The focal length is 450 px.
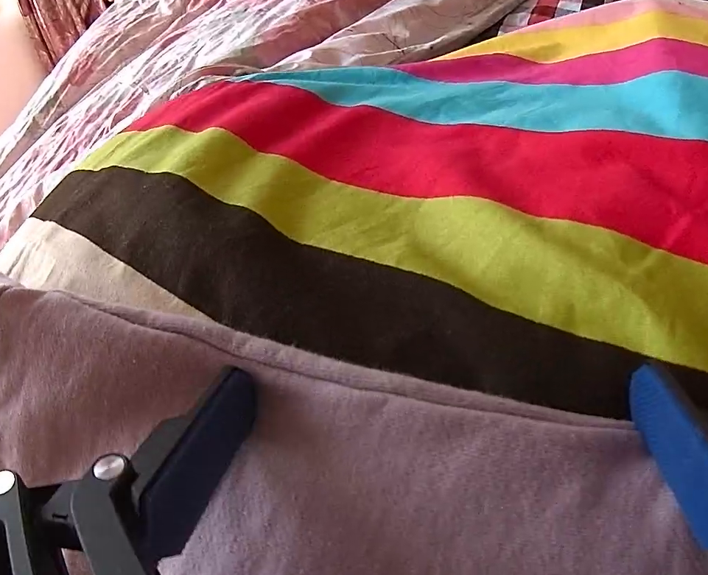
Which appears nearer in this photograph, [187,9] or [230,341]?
[230,341]

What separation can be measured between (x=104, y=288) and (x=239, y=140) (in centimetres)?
9.9

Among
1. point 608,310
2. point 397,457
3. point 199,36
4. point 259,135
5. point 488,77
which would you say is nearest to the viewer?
point 397,457

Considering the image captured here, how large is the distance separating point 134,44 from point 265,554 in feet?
4.071

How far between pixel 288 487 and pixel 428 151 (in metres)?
0.157

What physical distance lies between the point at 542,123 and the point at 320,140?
0.110 m

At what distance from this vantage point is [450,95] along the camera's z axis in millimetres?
242

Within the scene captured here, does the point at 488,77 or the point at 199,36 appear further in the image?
the point at 199,36

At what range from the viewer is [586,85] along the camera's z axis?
0.700 ft

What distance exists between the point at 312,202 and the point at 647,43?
8.70 inches

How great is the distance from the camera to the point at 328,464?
0.095 metres

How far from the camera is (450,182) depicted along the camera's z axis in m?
0.173

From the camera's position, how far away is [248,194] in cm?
18.1

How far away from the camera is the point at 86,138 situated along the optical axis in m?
0.703

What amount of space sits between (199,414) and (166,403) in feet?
0.067

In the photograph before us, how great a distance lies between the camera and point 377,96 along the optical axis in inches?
10.06

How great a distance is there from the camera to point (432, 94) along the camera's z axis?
9.67 inches

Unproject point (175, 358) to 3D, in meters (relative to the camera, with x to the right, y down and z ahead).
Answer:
(-0.047, 0.019, 0.112)

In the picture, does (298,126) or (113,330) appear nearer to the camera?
(113,330)

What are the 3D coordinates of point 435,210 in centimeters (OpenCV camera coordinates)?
(3.0, -2.8, 16.3)

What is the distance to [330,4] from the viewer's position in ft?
2.001

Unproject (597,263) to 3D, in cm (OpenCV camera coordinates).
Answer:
(7.4, -0.6, 12.5)

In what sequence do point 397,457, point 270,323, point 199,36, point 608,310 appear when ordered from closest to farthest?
point 397,457
point 608,310
point 270,323
point 199,36
